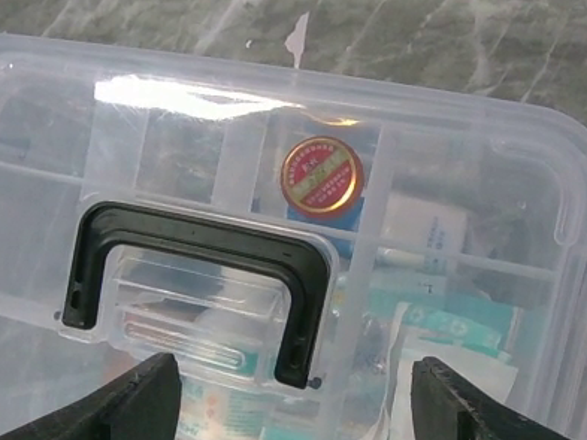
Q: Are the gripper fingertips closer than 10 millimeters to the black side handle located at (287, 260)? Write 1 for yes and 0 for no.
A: 0
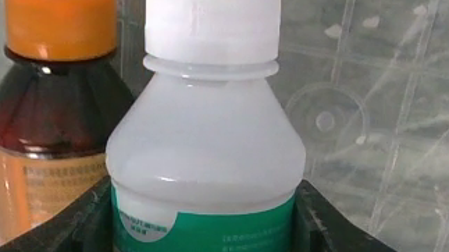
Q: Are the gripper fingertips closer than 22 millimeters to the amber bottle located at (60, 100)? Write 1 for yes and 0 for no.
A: 0
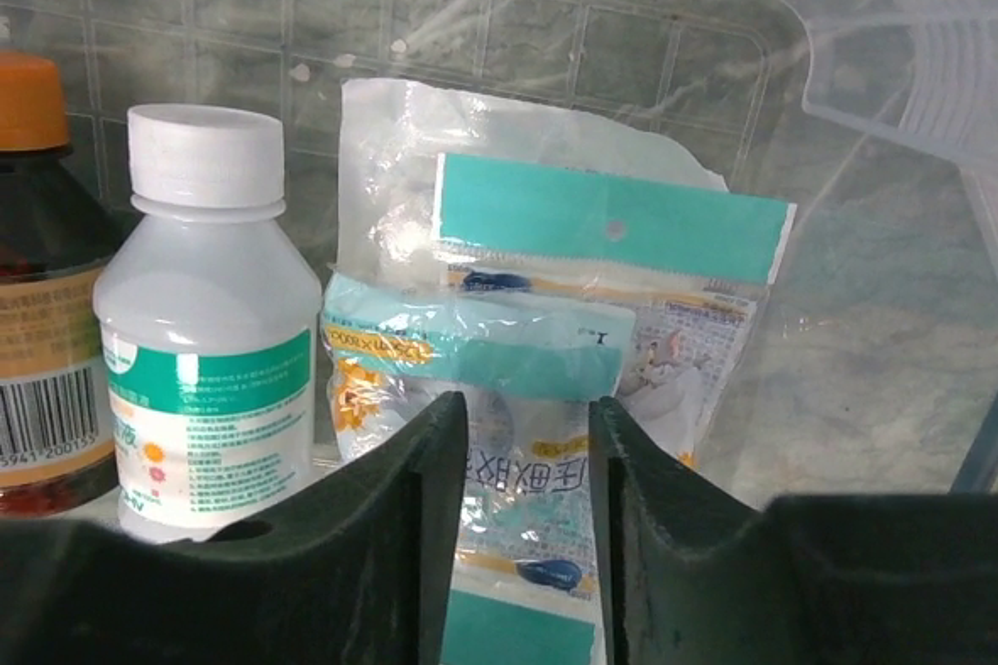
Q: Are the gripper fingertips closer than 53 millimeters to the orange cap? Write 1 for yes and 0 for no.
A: 0
